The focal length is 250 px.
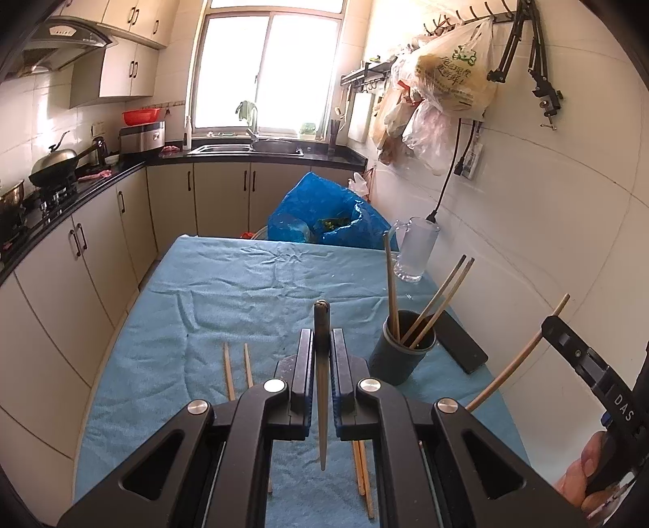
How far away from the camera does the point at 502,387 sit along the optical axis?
1.483 feet

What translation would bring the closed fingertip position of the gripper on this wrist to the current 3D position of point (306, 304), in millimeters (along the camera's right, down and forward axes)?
(-30, 30, 360)

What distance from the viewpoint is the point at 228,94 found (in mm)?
1561

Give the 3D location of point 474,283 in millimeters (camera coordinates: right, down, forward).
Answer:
(430, 32, 610)

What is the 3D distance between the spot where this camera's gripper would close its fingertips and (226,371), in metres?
0.277

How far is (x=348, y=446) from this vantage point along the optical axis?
0.892ft

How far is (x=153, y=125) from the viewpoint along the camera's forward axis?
3.548ft

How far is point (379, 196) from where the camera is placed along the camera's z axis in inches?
50.20

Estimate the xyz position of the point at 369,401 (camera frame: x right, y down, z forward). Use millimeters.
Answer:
(15, 42, 72)

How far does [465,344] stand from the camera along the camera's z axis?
44.5cm

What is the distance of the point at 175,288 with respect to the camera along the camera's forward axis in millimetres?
455

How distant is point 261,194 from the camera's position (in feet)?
4.884

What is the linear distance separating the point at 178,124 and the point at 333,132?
4.172 ft

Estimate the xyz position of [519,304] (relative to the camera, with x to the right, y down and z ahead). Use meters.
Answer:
(0.463, 0.077, 0.447)

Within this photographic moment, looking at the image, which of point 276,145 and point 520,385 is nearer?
point 520,385

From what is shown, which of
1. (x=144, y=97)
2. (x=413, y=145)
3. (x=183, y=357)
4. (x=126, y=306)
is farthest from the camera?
(x=144, y=97)

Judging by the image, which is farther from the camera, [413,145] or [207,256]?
[413,145]

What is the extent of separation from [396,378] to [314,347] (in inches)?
11.65

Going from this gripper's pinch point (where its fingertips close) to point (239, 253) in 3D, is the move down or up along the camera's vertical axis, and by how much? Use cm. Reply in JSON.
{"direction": "up", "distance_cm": 8.0}

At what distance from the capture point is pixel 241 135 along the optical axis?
1.714 metres

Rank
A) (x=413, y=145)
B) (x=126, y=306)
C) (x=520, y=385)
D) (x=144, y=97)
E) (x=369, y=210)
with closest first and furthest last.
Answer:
(x=520, y=385) → (x=413, y=145) → (x=369, y=210) → (x=126, y=306) → (x=144, y=97)

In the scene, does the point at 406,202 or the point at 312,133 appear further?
the point at 312,133

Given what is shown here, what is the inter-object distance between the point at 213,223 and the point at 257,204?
13.16 inches

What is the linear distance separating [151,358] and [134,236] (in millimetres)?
1315

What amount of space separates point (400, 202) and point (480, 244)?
52.2cm

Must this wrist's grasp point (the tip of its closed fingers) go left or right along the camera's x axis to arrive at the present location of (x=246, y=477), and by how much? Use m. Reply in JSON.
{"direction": "left", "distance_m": 0.017}
